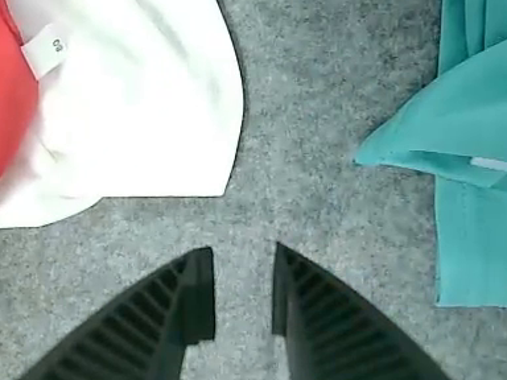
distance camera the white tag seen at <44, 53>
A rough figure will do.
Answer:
The depth is 21 cm.
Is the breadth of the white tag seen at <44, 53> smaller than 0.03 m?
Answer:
yes
